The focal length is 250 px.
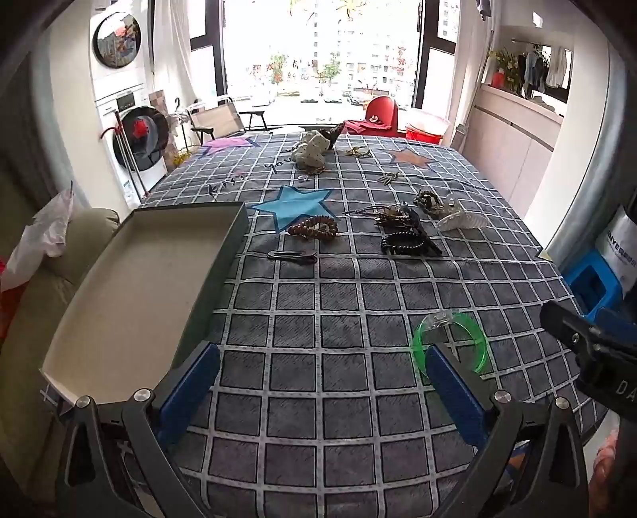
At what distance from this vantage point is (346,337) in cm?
21.2

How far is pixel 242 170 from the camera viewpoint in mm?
443

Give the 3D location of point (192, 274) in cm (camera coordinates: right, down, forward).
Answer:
(-14.8, 0.2, 25.6)

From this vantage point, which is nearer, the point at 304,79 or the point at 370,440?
the point at 370,440

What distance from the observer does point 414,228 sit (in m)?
0.315

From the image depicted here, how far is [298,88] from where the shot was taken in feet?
5.553

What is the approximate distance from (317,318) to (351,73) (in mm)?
2235

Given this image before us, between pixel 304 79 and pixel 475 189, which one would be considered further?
pixel 304 79

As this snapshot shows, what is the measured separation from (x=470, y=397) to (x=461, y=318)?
0.177 meters

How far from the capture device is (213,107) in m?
1.406

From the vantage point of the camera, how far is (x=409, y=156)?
1.700ft

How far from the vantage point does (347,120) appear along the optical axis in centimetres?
162.0

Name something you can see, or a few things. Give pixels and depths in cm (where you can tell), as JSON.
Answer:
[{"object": "open shallow box", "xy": [143, 295], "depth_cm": 23.2}, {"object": "black coiled hair tie", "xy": [402, 243]}, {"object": "spotted fabric scrunchie", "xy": [309, 154], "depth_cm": 42.5}, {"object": "brown beaded bracelet", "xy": [315, 229]}, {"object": "table", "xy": [358, 303], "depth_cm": 23.8}, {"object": "dark flat hair clip", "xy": [293, 255], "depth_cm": 27.4}]

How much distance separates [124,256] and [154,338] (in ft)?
0.560

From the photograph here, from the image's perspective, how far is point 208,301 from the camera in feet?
0.703

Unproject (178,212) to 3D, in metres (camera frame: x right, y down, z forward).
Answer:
(-0.211, -0.088, 0.312)

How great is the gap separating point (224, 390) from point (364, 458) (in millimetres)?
123

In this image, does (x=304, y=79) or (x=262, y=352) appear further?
(x=304, y=79)
